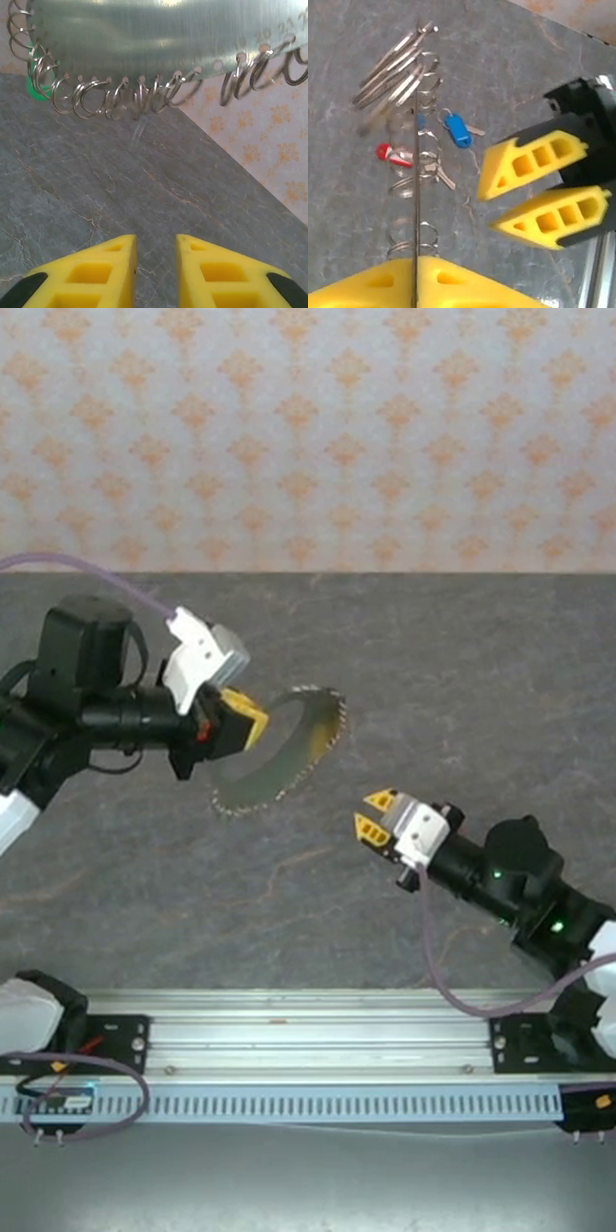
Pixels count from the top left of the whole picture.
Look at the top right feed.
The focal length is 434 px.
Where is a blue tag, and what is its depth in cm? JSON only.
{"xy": [455, 129], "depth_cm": 52.9}
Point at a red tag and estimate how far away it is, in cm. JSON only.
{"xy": [386, 152], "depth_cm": 49.6}
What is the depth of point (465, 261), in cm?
44.0
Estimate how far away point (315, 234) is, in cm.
42.7
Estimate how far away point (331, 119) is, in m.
0.511
